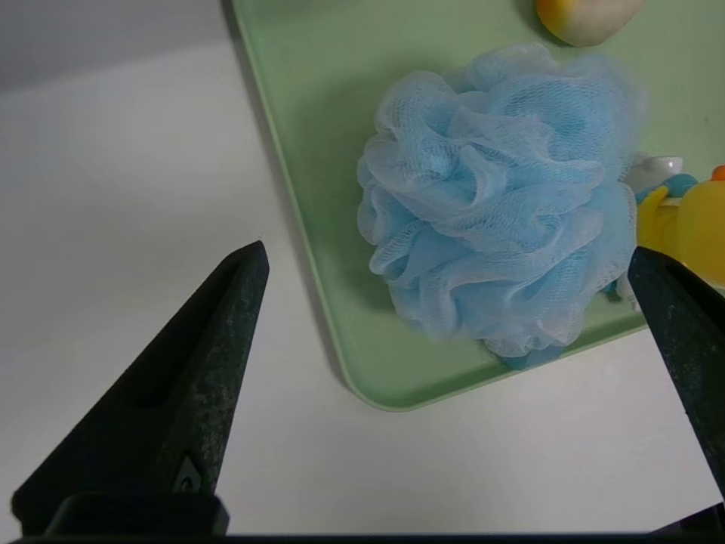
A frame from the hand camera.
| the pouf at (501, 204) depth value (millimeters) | 174 |
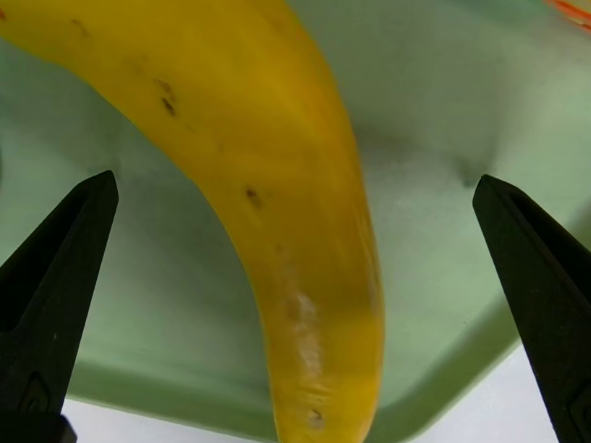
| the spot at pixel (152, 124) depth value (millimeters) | 85 |
